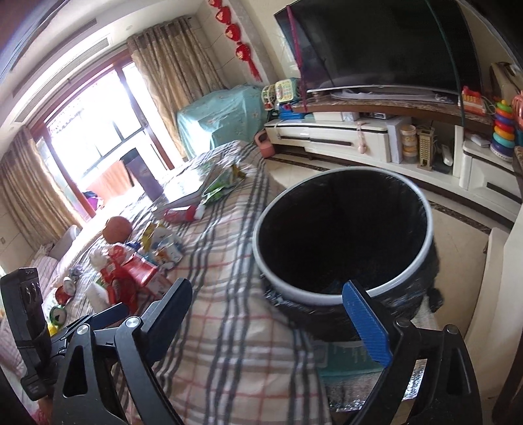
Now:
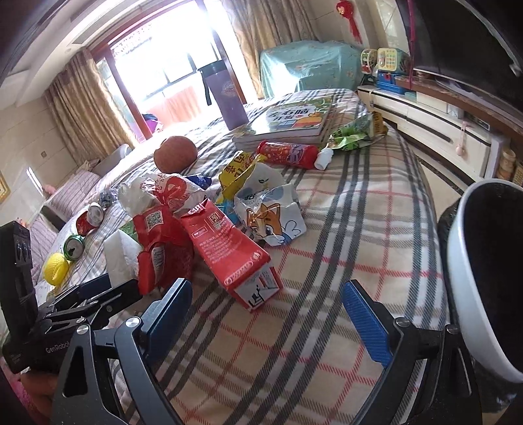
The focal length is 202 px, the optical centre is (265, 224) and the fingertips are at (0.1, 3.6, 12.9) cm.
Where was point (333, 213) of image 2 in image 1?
[198, 243]
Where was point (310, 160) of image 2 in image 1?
[191, 215]
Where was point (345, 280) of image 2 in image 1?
[202, 275]
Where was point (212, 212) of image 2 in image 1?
[137, 258]
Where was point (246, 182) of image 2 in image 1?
[153, 239]
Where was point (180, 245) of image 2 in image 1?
[126, 278]
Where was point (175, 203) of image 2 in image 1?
[120, 259]
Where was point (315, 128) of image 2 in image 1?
[199, 190]
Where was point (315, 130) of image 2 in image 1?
[199, 192]
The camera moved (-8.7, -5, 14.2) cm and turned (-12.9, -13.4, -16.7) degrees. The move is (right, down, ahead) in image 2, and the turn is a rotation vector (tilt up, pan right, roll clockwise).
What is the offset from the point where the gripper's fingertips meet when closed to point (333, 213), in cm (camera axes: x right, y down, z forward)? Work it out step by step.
Same point in image 1: (198, 243)
Lens distortion: too large to triangulate
Depth ≈ 17.4 cm
Right of the camera ≈ 6.1 cm
Down from the camera ≈ -1.0 cm
From the fingertips = (right, down, depth) − fingertips = (6.1, -1.0, 17.4) − (0.1, 3.6, 12.9) = (6.0, -4.6, 4.5) cm
Would the fingertips close on that exact spot? no
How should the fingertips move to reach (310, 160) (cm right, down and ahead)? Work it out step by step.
Same point in image 1: (191, 215)
Lens distortion: too large to triangulate
Depth ≈ 23.3 cm
Right of the camera ≈ 5.4 cm
Down from the camera ≈ -7.8 cm
From the fingertips = (right, down, depth) − fingertips = (5.4, -7.8, 23.3) − (0.1, 3.6, 12.9) = (5.3, -11.4, 10.4) cm
Would the fingertips close on that exact spot? no
